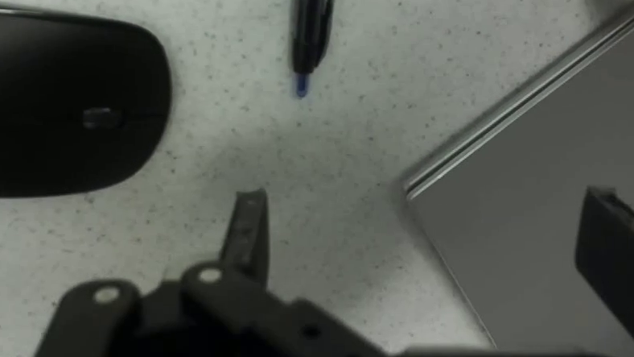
Is the point at 529,271 set back farther from the camera than the point at 390,92? (yes/no)
Answer:
Yes
Tell me how far into the scene the point at 57,31 sits, measured from the camera. No need to be exact. Spell it out.
Answer:
Eighteen centimetres
How far does the point at 569,68 lie from the point of view of this shot? No need to be exact. Spell it out.
Answer:
Twenty-seven centimetres
How much is the distance from the point at 483,97 to the point at 569,68? No need to be exact. Spell it out.
Answer:
Four centimetres
Measure the straight-line distance from the point at 587,156 to the point at 57,31. No need to be exact. Spell it out.
Answer:
Twenty-five centimetres
